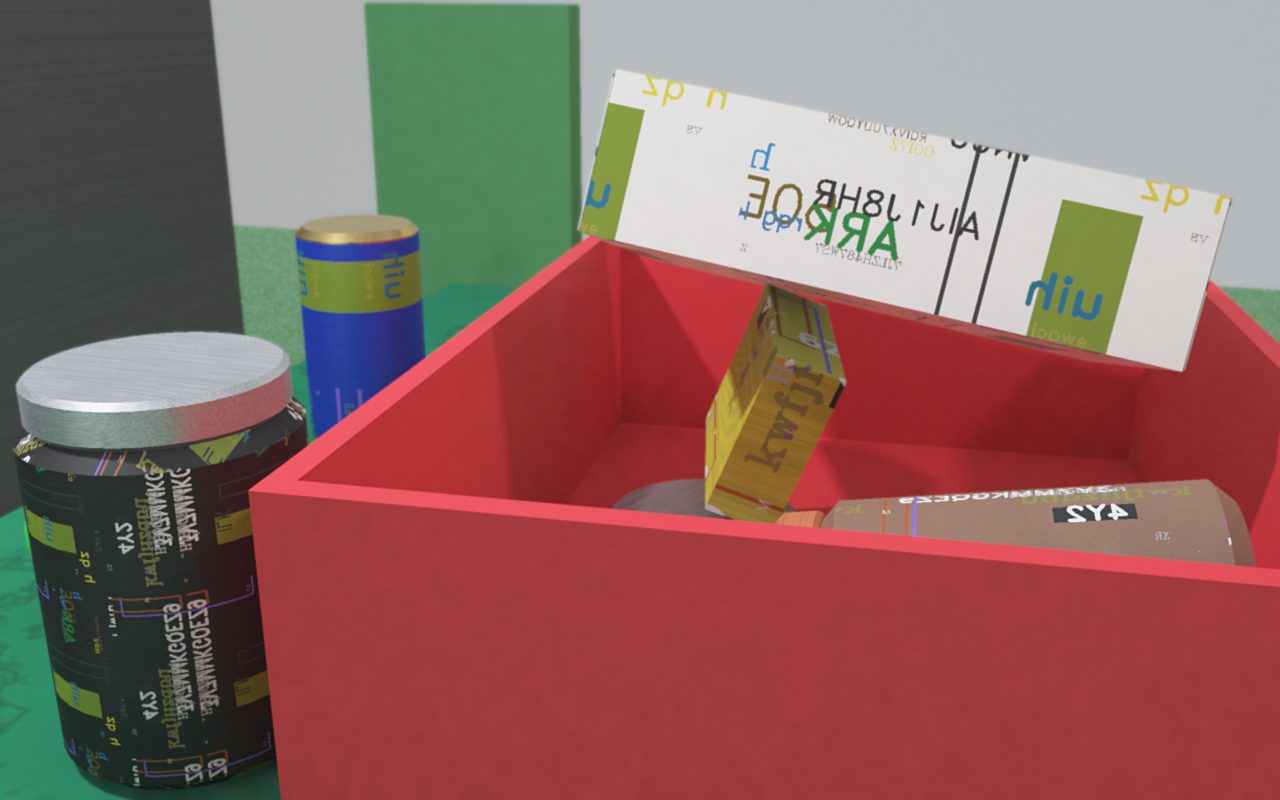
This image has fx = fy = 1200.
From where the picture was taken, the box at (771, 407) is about 45.7 cm away.
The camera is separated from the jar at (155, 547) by 35.0 cm.
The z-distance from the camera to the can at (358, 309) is 63.8 cm.
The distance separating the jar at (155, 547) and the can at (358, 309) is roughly 30.2 cm.
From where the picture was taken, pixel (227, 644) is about 36.8 cm away.
